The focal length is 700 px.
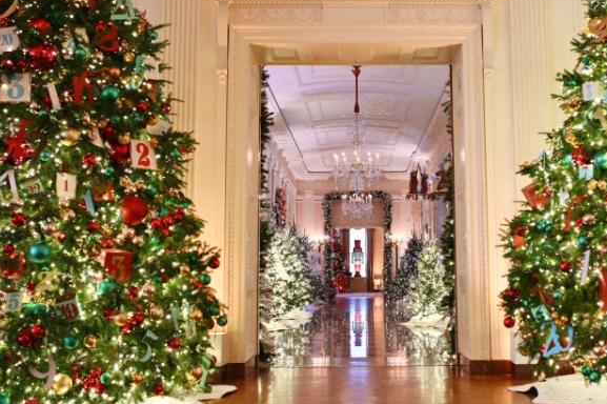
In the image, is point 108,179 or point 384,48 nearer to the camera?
point 108,179

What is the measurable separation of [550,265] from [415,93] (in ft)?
30.9

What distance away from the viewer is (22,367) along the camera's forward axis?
168 inches

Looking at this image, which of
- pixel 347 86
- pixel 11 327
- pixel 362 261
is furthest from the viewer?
pixel 362 261

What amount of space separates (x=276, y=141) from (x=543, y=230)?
14.1 meters

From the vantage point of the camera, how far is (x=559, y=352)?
15.9 feet

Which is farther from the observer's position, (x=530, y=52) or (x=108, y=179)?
(x=530, y=52)

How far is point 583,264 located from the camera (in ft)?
14.9

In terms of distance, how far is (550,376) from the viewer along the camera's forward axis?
5654mm

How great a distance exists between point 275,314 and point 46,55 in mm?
9696

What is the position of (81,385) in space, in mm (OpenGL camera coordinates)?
(-1301, -1078, -4370)

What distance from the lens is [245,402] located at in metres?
5.04

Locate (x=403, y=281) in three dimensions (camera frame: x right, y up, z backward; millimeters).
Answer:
(2605, -2050, -18119)

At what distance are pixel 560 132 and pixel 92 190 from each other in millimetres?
3233

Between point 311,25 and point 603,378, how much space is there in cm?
399

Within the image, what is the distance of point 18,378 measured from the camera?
4.26 metres

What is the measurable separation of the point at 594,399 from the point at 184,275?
290cm

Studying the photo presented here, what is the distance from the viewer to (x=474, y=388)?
17.6ft

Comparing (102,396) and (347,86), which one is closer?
(102,396)

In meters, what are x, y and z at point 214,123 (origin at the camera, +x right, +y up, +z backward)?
(-0.83, 0.74, -6.59)

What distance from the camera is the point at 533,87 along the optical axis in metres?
6.31

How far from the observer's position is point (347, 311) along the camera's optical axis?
52.9 feet

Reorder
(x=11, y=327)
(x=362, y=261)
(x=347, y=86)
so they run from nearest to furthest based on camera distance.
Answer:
(x=11, y=327), (x=347, y=86), (x=362, y=261)
